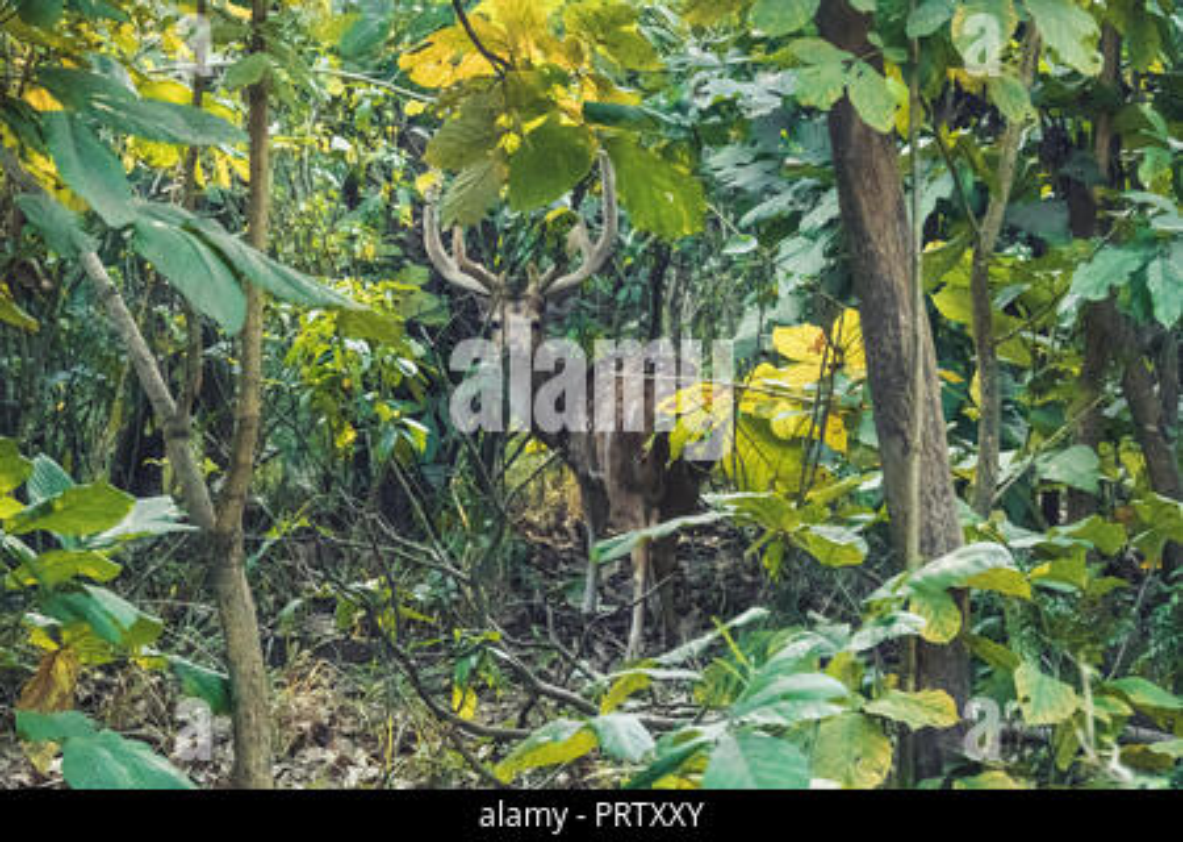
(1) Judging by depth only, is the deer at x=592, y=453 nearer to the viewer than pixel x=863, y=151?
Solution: No
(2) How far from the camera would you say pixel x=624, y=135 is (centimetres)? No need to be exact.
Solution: I'd say 243 cm.
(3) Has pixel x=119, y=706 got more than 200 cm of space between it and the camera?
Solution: Yes
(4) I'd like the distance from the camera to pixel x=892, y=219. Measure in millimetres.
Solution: That's 2457 mm.
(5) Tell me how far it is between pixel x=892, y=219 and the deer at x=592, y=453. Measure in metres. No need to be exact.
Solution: About 2.43 m.
